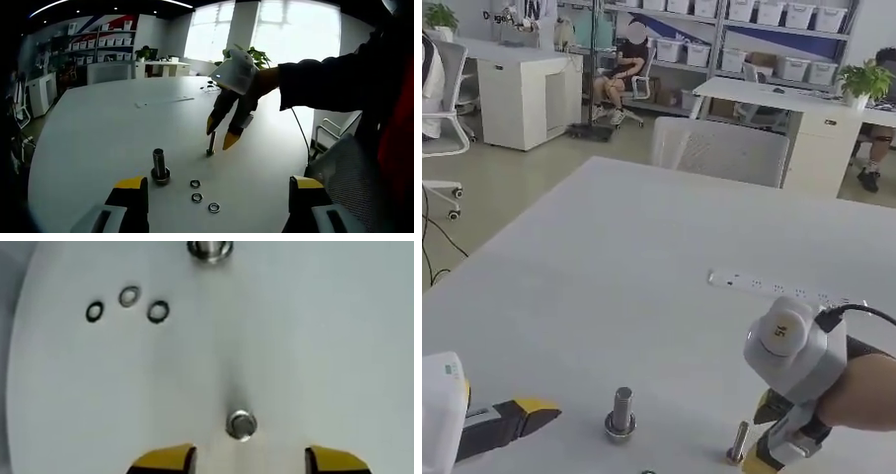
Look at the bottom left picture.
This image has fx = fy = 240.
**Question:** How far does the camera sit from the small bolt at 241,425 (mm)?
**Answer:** 151

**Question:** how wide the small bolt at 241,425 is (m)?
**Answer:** 0.020

